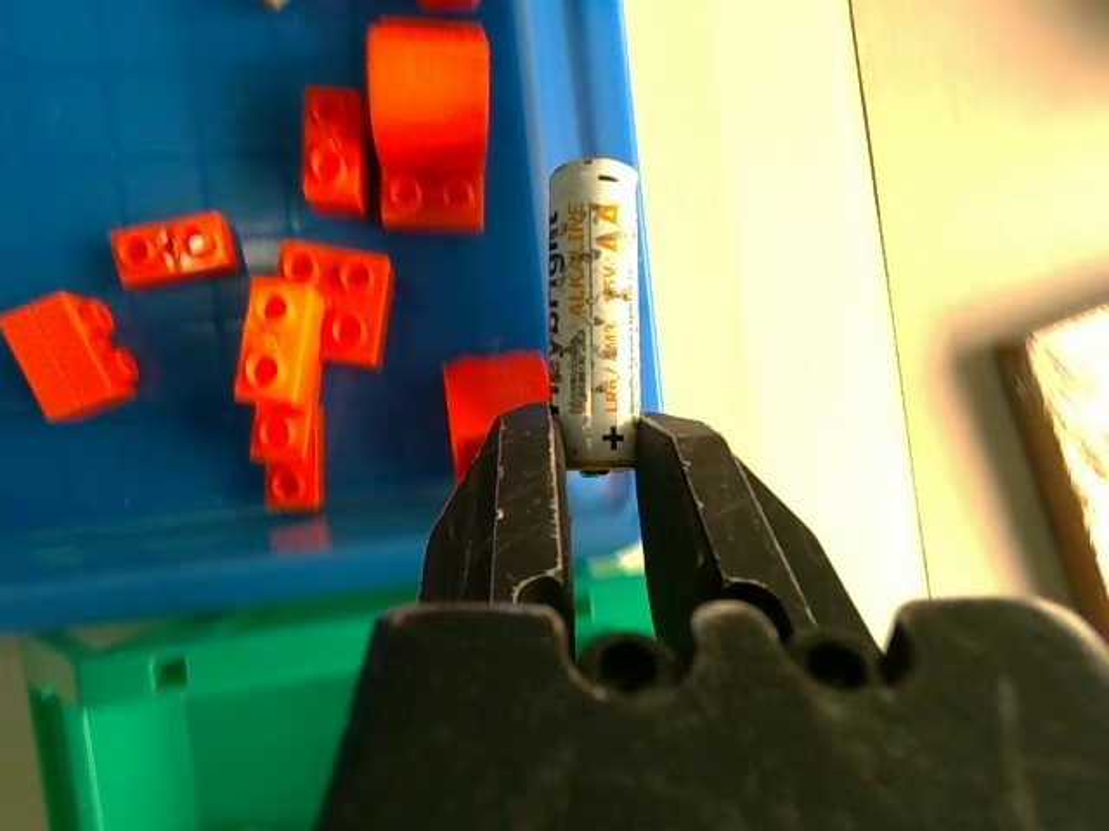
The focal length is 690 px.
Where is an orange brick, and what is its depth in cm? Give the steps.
Location: (279, 359)
Endpoints: (274, 402), (291, 284)
Size in the image = sqrt((291 - 274)^2 + (402 - 284)^2) = 119 px
Actual size: about 3.2 cm
Distance from the camera = focal length * actual size / size in the image = 690 * 3.2 / 119 = 18.6 cm
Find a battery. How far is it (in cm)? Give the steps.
Location: (595, 215)
Endpoints: (591, 158), (595, 471)
Size in the image = sqrt((595 - 591)^2 + (471 - 158)^2) = 313 px
Actual size: about 5.1 cm
Distance from the camera = focal length * actual size / size in the image = 690 * 5.1 / 313 = 11.2 cm
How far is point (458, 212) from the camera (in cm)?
19.8
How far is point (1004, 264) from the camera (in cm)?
23.9
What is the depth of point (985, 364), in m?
0.24
